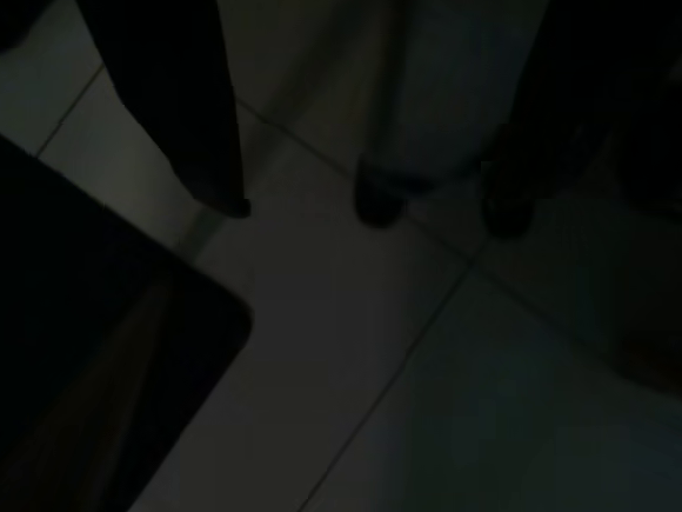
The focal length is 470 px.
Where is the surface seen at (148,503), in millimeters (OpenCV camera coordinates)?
(-274, 352, 644)

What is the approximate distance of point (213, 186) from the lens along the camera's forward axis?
9.2 centimetres

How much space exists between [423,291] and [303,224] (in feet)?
0.626

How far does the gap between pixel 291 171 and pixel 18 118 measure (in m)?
0.385

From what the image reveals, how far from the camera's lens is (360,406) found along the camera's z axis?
2.148 feet

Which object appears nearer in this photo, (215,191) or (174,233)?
(215,191)

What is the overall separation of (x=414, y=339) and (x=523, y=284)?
17.2 centimetres

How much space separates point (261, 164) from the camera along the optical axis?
2.094 ft

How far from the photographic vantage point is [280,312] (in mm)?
645

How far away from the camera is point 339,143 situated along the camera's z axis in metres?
0.642

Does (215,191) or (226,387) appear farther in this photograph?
(226,387)

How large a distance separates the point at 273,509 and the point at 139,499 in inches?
7.53

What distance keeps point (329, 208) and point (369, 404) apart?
281 mm

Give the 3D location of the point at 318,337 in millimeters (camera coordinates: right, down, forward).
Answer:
(-32, 114, 648)

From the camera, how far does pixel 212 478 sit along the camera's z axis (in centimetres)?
64.9

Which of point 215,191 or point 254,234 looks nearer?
point 215,191

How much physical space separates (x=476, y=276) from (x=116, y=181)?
1.692 ft

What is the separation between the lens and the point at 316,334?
25.51 inches

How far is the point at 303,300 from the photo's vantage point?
64.5 centimetres

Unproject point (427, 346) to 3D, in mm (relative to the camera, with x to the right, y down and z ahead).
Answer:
(121, 128, 653)

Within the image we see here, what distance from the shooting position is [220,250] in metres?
0.639
